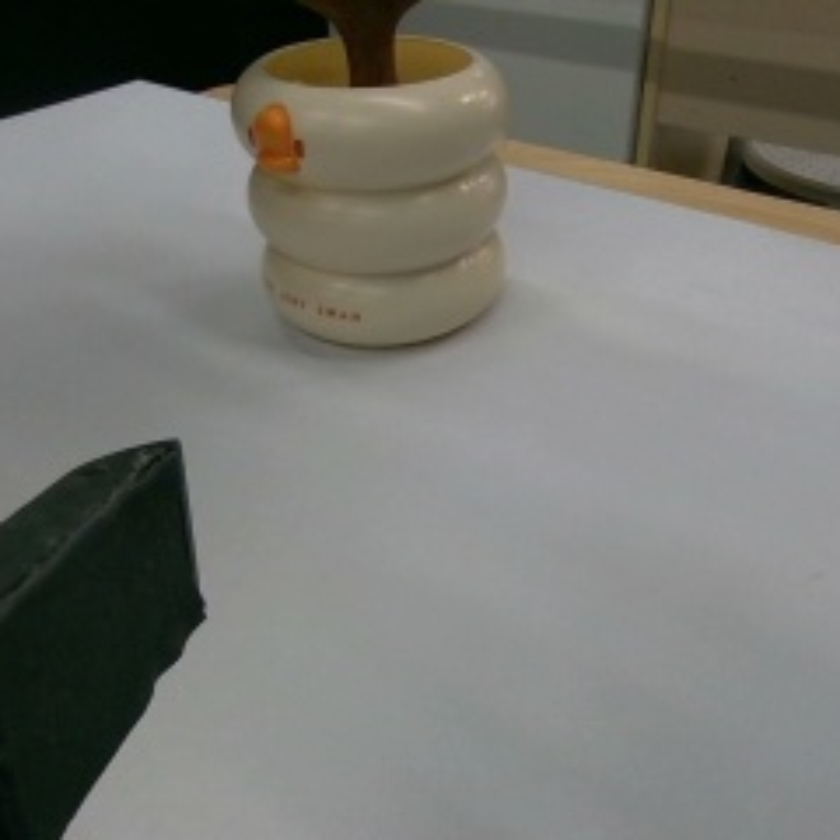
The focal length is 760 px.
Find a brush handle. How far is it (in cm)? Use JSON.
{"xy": [365, 40], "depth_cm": 27.2}
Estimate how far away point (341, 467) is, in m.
0.252
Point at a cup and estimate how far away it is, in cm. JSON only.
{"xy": [369, 187], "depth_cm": 26.1}
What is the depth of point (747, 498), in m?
0.240
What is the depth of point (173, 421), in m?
0.271
